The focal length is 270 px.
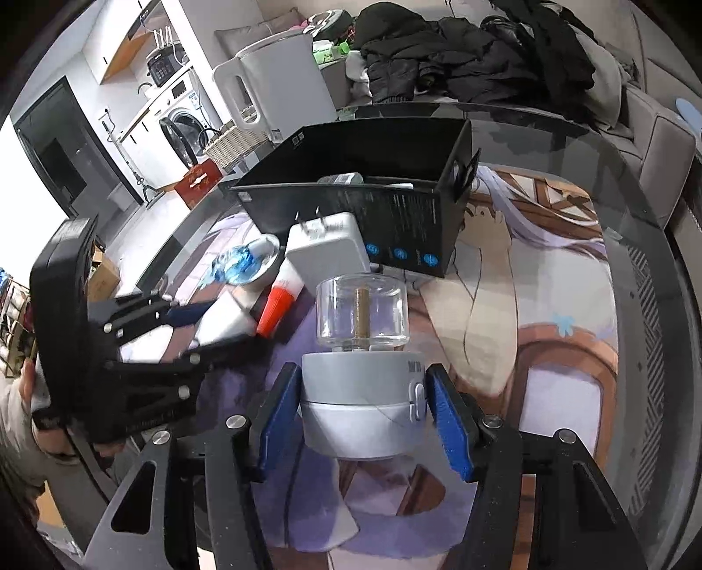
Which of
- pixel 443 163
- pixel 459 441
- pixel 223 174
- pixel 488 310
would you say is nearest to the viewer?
pixel 459 441

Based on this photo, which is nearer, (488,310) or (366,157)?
(488,310)

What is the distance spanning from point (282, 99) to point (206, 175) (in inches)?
42.49

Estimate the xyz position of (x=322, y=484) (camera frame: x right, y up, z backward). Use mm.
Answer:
(-23, -103, -128)

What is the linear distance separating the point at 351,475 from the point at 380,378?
75mm

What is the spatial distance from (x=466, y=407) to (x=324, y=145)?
0.898 feet

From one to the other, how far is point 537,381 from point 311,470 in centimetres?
14.2

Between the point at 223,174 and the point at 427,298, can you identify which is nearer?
the point at 427,298

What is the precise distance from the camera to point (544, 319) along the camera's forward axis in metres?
0.146

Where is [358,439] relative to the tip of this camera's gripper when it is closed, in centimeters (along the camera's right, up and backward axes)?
(-0.3, -1.4, 3.7)

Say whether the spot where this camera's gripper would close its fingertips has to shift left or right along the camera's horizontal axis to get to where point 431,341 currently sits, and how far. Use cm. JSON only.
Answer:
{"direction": "right", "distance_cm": 4.1}

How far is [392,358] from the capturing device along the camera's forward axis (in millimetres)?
101

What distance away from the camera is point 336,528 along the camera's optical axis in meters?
0.111

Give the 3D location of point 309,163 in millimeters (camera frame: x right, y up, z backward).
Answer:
(-58, 151, -259)

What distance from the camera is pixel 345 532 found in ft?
0.356

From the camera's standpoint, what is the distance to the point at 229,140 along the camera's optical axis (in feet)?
2.861

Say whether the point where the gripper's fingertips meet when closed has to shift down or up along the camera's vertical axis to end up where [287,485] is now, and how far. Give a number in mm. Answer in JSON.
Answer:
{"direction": "down", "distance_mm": 73}

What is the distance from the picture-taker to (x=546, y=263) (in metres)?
0.167

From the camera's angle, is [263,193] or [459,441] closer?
[459,441]

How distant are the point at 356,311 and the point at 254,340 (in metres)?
0.107

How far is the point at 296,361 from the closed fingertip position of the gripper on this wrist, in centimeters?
6.6

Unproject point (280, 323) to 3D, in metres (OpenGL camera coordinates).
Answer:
(-0.063, -0.015, -0.196)

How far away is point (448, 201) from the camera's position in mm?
143

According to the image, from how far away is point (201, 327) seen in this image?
180 millimetres

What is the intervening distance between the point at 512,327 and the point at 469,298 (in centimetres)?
3.5

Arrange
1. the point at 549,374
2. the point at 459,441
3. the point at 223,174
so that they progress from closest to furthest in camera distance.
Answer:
1. the point at 459,441
2. the point at 549,374
3. the point at 223,174

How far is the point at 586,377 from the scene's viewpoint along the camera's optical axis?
0.119 meters
